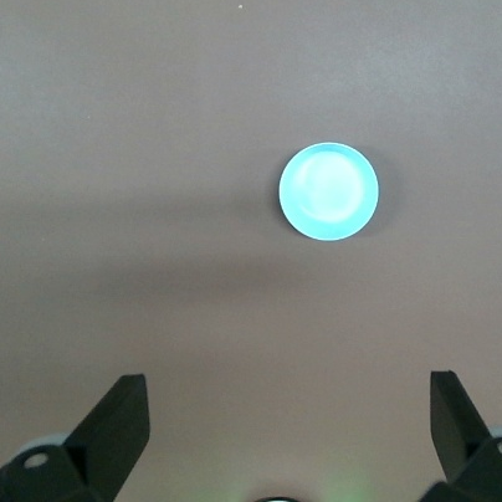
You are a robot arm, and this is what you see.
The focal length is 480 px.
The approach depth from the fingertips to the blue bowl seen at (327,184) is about 44.4cm.
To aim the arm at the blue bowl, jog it 2.3cm to the right and 3.5cm up.
